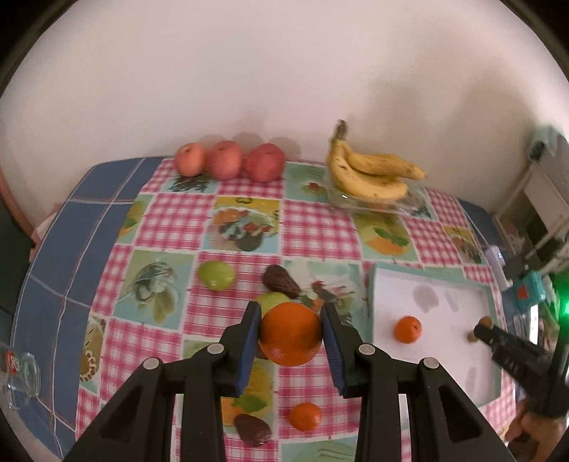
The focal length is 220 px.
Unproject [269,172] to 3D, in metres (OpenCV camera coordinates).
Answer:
(-0.034, -0.142, 0.385)

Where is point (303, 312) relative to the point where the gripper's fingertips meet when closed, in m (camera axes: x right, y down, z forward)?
(0.008, -0.003, -0.024)

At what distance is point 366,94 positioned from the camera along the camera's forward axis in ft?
1.101

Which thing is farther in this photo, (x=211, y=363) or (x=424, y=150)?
(x=424, y=150)

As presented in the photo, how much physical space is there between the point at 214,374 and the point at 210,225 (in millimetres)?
298

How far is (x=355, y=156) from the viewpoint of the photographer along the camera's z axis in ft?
1.125

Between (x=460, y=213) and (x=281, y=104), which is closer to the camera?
(x=281, y=104)

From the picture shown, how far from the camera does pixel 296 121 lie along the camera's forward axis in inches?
15.60

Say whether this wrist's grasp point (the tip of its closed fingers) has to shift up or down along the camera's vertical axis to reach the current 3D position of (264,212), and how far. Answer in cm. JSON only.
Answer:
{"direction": "up", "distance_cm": 9.8}

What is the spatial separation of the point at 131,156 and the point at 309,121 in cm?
46.0

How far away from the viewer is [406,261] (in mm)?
335

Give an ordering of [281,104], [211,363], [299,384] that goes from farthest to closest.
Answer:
1. [281,104]
2. [299,384]
3. [211,363]

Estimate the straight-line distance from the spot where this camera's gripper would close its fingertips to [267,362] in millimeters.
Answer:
148

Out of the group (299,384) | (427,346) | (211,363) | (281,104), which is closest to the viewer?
(211,363)

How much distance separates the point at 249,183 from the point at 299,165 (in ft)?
0.415

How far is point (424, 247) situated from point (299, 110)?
36.6 centimetres

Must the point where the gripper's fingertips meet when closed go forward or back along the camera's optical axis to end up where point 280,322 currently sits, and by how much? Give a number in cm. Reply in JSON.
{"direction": "back", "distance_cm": 2.8}

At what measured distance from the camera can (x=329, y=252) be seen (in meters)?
0.330

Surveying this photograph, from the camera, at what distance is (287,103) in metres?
0.366

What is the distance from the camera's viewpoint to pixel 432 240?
37.6 centimetres

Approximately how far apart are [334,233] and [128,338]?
352 millimetres

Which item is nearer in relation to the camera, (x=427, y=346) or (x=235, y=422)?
(x=235, y=422)

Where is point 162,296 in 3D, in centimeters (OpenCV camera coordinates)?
(-17.4, 6.4, 26.2)

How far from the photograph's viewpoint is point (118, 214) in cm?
32.9

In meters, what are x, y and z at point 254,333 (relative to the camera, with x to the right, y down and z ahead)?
(-0.015, 0.038, 0.094)

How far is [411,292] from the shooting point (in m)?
0.305

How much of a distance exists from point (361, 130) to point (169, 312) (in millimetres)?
487
